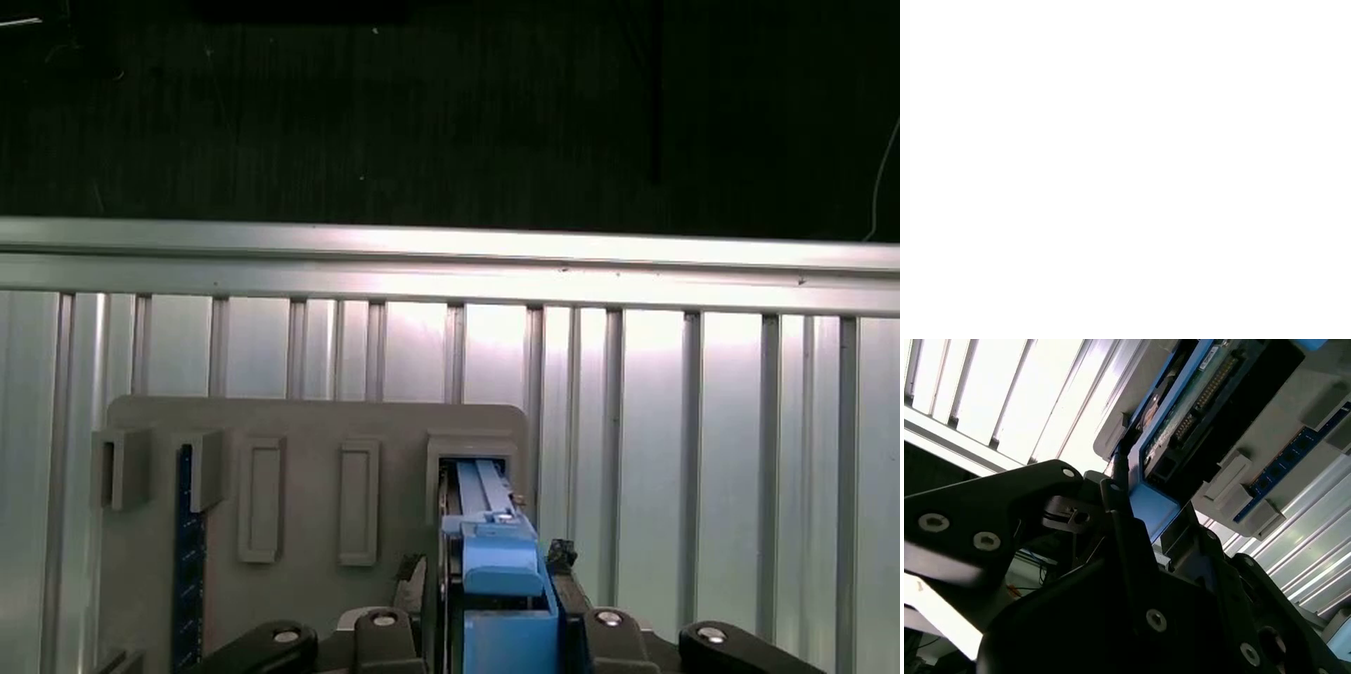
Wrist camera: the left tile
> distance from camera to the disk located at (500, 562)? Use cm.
Roughly 12.2 cm from the viewpoint.
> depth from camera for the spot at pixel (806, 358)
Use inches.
11.0 in.
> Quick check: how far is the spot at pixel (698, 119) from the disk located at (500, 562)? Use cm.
Just about 119.3 cm.
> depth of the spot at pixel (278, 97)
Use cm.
The depth is 110.4 cm.
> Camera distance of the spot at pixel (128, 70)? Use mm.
Looks like 1105 mm.
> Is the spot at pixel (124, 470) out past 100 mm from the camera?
yes
